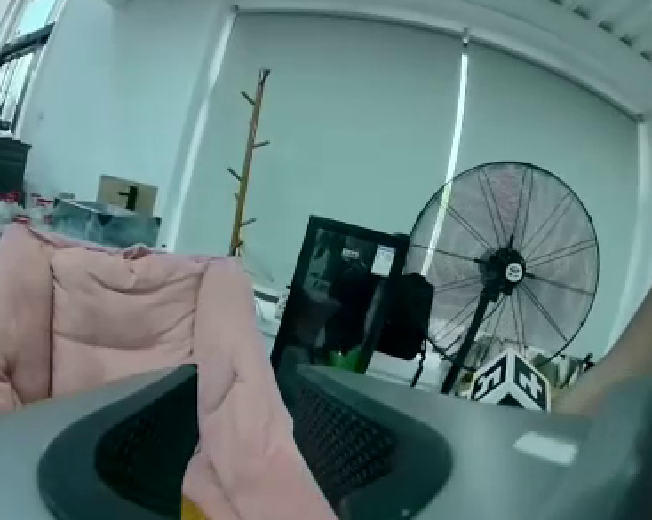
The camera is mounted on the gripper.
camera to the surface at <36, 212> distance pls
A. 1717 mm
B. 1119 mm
B. 1119 mm
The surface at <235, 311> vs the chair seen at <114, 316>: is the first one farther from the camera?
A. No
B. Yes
B. Yes
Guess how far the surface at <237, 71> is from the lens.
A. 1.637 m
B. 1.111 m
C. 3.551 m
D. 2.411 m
A. 1.637 m
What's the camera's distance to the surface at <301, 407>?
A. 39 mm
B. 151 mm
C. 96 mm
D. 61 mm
C. 96 mm
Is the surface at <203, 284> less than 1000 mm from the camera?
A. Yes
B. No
A. Yes
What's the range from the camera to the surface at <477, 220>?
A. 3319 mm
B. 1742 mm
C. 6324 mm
B. 1742 mm
